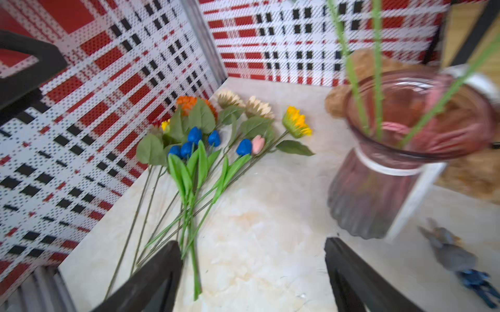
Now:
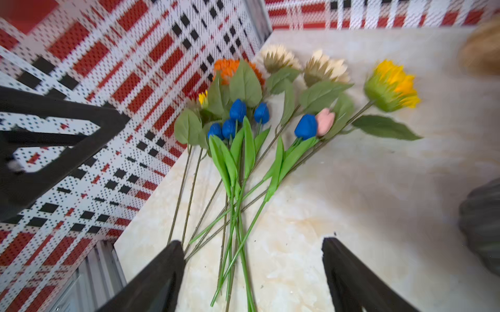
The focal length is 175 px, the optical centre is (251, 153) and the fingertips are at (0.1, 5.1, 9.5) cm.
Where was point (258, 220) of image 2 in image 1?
[206, 220]
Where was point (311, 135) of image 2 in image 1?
[246, 153]
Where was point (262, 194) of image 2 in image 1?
[211, 200]
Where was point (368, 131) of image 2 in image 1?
[284, 150]
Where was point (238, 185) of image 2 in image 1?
[192, 194]
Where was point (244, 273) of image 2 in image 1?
[193, 264]
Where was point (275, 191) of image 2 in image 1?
[220, 196]
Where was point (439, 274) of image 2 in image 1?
[319, 236]
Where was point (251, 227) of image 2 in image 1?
[199, 226]
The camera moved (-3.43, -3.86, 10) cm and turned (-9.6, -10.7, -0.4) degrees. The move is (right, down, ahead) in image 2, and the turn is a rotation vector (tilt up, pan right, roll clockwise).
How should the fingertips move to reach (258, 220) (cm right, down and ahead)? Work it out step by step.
Match in image 1: (206, 220)
Lens distortion: small
Corrected for the turn = (206, 220) rotated by (9.6, 10.7, 0.4) degrees = (241, 186)
Parallax in y = 186 − 220 = -34 px
Pixels from centre = 186 − 153 = 33 px
Depth = (focal length × move down − pixels from centre × move ahead) ÷ parallax = (175 × (-3.86) − 33 × 10) ÷ (-34) = (-675.5 − 330) ÷ (-34) = -1005.5 ÷ (-34) = 29.6 cm
Right of the camera ≈ 1.2 cm
Down from the camera ≈ 10.7 cm
From the fingertips = (right, down, depth) − fingertips = (1.2, 10.7, 29.6) − (0.1, 5.1, 9.5) = (1.1, 5.6, 20.1) cm
Would the fingertips close on that exact spot? no
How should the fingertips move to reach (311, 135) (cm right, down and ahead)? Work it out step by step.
Match in image 1: (246, 153)
Lens distortion: small
Corrected for the turn = (246, 153) rotated by (9.6, 10.7, 0.4) degrees = (279, 123)
Parallax in x = 279 − 311 = -32 px
Pixels from centre = 279 − 251 = 28 px
Depth = (focal length × move right − pixels from centre × move ahead) ÷ parallax = (175 × (-3.43) − 28 × 10) ÷ (-32) = (-600.25 − 280) ÷ (-32) = -880.25 ÷ (-32) = 27.5 cm
Right of the camera ≈ 9.3 cm
Down from the camera ≈ -2.6 cm
From the fingertips = (right, down, depth) − fingertips = (9.3, -2.6, 27.5) − (0.1, 5.1, 9.5) = (9.2, -7.7, 18.0) cm
Would the fingertips close on that exact spot? no
